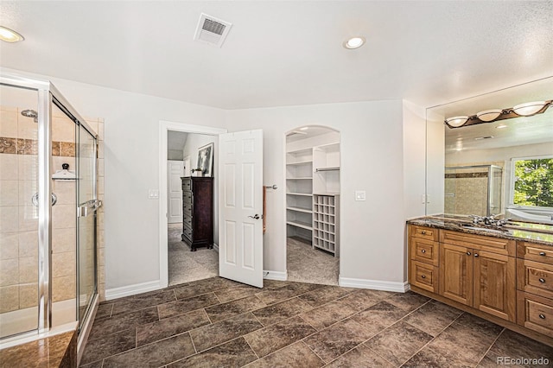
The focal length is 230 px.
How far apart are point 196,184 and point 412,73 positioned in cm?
393

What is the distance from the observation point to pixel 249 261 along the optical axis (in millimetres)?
3043

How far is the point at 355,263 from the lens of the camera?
3.07 m

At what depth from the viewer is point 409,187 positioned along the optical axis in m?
2.98

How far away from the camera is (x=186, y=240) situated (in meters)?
5.14

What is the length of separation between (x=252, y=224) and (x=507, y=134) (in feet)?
10.6

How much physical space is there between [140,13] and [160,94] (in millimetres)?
1505

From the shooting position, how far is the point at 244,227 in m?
3.10

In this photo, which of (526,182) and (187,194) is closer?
(526,182)

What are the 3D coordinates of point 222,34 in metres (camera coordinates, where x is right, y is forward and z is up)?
(-0.41, 1.71, 1.13)

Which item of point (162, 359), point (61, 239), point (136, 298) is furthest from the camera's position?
point (136, 298)

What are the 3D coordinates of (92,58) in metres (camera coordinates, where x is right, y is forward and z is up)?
(-1.68, 2.06, 1.15)

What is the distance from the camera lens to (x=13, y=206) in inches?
76.6

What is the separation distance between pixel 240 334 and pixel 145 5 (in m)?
2.61

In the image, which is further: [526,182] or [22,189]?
[526,182]

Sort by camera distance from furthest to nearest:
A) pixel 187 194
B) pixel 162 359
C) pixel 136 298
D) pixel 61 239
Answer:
1. pixel 187 194
2. pixel 136 298
3. pixel 61 239
4. pixel 162 359

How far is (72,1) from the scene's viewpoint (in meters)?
1.42

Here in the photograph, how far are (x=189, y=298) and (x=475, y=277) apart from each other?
10.2 feet

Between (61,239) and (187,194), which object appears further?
(187,194)

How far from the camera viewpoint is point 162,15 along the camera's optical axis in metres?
1.53

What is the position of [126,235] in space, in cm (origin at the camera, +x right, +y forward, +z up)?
(-183, 276, -63)

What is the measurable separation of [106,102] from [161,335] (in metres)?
2.61

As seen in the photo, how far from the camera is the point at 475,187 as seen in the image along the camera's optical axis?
2.84m
